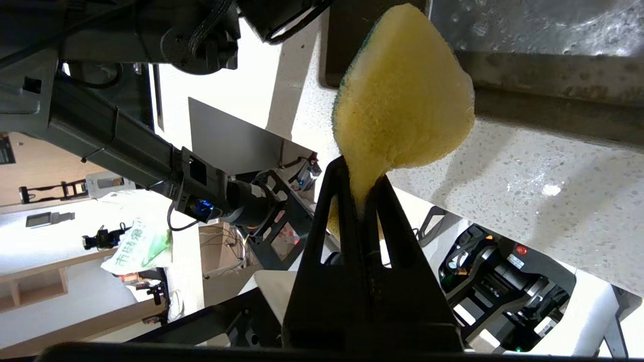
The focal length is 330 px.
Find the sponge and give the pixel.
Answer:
[402, 101]

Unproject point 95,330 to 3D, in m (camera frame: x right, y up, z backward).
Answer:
(-2.175, -1.435, -3.072)

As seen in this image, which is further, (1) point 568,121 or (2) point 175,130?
(2) point 175,130

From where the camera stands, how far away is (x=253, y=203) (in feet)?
2.055

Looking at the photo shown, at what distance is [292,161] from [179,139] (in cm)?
102.8

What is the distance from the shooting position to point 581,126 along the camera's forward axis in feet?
0.846

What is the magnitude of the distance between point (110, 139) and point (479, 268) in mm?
999

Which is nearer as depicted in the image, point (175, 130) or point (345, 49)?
point (345, 49)

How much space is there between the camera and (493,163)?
295 millimetres

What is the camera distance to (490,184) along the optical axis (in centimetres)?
30.1

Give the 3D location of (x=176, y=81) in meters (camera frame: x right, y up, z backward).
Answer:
(-0.510, 0.344, -1.126)

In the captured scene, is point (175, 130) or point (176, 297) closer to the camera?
point (175, 130)

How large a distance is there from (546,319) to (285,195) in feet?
2.725

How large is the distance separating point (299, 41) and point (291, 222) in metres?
0.325

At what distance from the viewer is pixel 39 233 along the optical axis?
9.051 feet

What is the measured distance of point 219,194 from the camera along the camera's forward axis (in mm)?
566

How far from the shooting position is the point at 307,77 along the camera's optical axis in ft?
1.671

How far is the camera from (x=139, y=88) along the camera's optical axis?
123.7 cm
